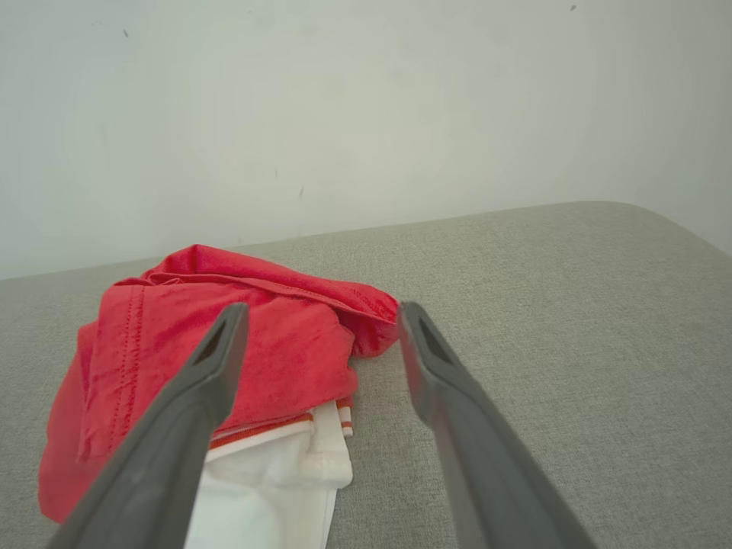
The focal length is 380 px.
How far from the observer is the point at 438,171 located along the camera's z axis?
0.567 m

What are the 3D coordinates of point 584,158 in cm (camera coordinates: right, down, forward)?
(32.7, -17.5, 58.0)

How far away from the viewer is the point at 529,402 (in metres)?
0.231

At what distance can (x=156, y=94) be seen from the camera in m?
0.466

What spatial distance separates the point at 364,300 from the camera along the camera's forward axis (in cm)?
22.9

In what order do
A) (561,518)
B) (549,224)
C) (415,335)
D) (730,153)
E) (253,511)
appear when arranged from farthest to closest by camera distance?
(730,153) → (549,224) → (253,511) → (415,335) → (561,518)

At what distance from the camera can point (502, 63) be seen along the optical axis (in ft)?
1.626

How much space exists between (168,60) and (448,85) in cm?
36.6

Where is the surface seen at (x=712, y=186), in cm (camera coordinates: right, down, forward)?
(56.2, -14.3, 62.6)

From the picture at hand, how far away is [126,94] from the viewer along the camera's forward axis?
46.2cm

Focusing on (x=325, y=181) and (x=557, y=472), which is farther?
(x=325, y=181)

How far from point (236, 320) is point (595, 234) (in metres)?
0.403

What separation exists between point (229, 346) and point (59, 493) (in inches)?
7.01

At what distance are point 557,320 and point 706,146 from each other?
0.538 meters

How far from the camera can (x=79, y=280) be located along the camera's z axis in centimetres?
39.4

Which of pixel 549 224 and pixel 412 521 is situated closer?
pixel 412 521

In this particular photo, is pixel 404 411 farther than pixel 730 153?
No

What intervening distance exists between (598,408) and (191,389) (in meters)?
0.237

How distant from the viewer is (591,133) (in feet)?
1.833

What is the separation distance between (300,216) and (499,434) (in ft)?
1.777

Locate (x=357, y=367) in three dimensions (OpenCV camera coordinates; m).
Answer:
(-0.006, 0.063, 0.255)

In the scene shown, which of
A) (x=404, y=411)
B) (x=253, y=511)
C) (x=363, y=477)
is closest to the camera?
(x=253, y=511)

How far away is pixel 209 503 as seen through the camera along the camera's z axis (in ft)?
0.545
